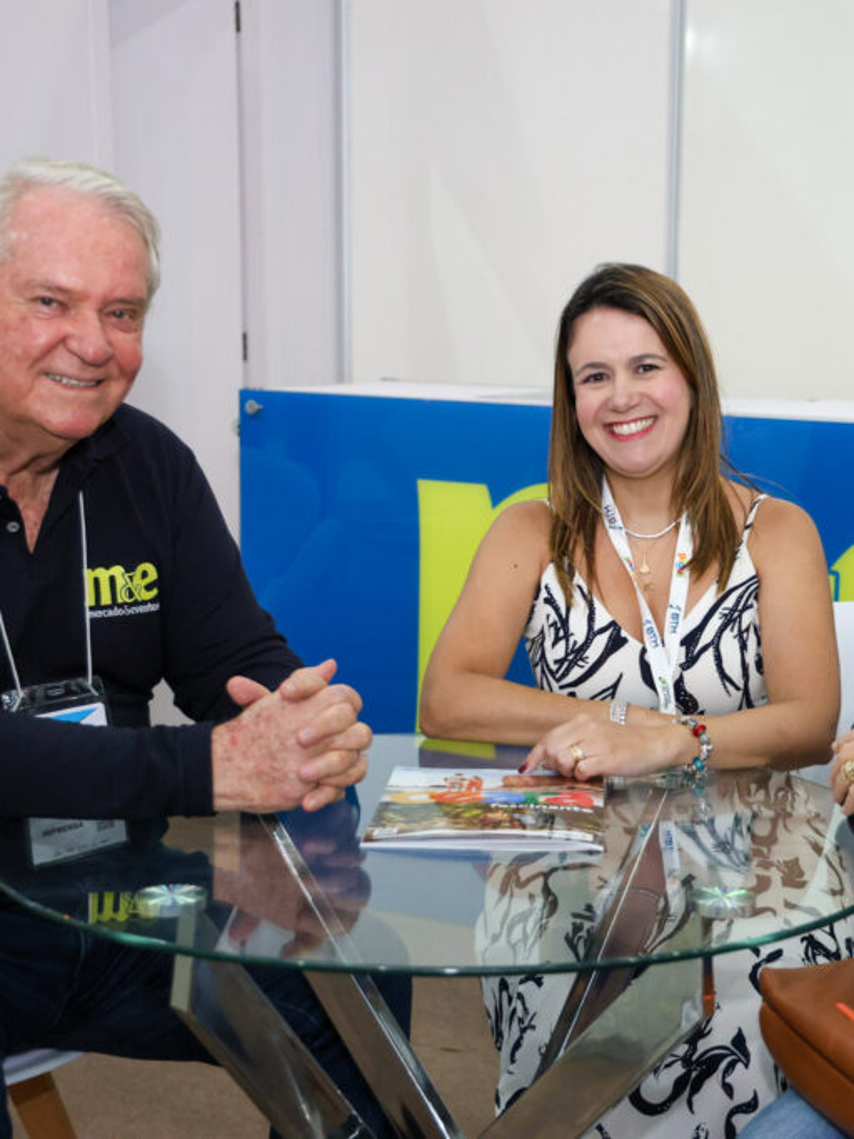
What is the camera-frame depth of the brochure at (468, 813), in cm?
191.4
